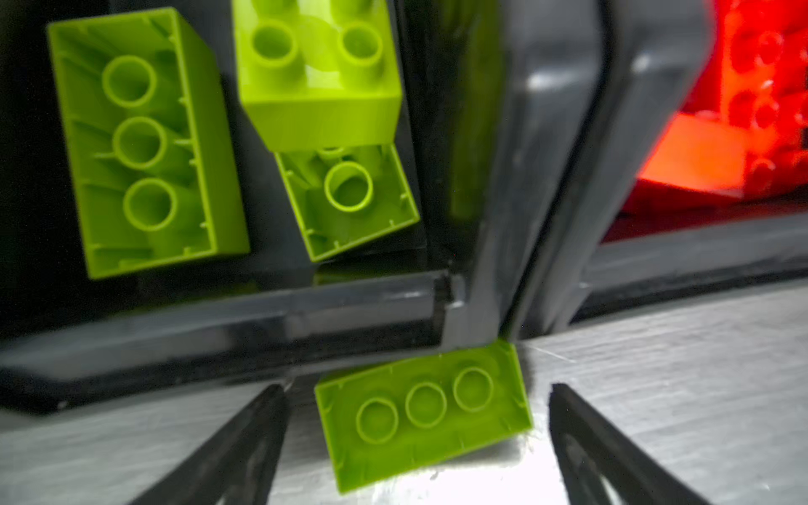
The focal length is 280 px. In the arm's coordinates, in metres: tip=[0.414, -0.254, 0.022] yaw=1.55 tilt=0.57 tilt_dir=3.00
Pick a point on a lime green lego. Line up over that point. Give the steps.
Lime green lego: pixel (421, 415)
Spot straight below the gripper: (410, 405)
Gap right in the image: about 0.003 m
Gap up in the image: about -0.001 m
Image right, in the arm's axes = (cos(yaw), sin(yaw)) = (cos(1.55), sin(1.55)) = (0.021, 1.000)
Image up, in the arm's axes = (-sin(yaw), cos(yaw)) = (-1.000, 0.021)
Move = gap right * image right + gap up * image up = 0.003 * (0.021, 1.000) + (-0.001) * (-1.000, 0.021) = (0.001, 0.003) m
New position = tip + move = (0.414, -0.254) + (0.001, 0.003) = (0.415, -0.251) m
Length of the move = sqrt(0.001^2 + 0.003^2) = 0.003 m
Lined up before moving (within 0.02 m)? 0.003 < 0.02, so yes
